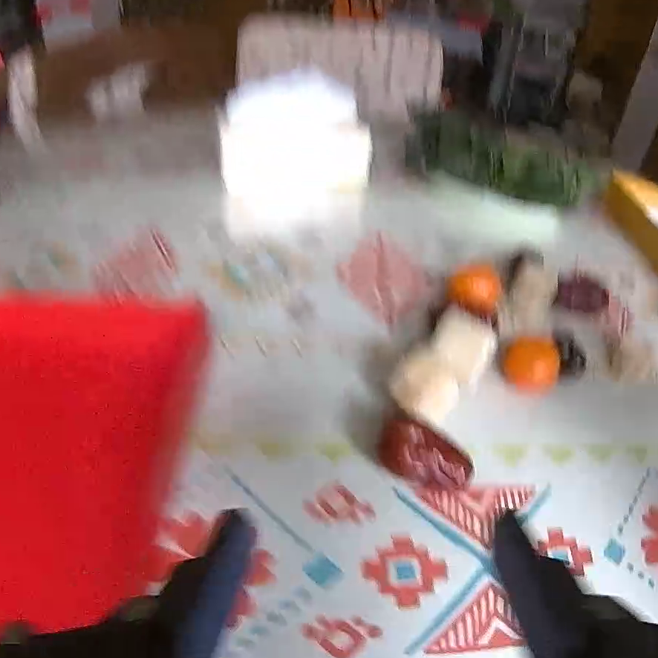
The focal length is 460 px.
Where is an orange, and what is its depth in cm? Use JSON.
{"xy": [532, 361], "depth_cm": 24.4}
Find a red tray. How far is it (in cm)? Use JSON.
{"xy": [0, 485], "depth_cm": 16.8}
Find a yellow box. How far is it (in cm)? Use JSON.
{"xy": [635, 200], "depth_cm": 43.4}
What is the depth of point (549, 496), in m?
0.22
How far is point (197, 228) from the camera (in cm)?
32.3
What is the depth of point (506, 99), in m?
3.14
